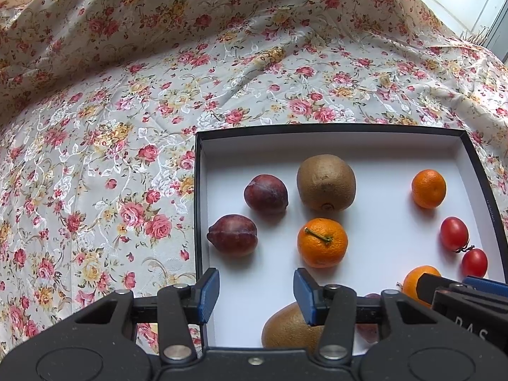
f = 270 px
Question: In the camera image, is it false that the red tomato at pixel (454, 235) isn't on the kiwi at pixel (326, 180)'s left?
Answer: no

Question: In the picture, is moving to the red tomato at pixel (454, 235) from the centre a move away from or towards the right edge?
Answer: towards

Question: Which object has less sideways clearance from the picture's left border, the dark plum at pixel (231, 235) or the kiwi?
Answer: the dark plum

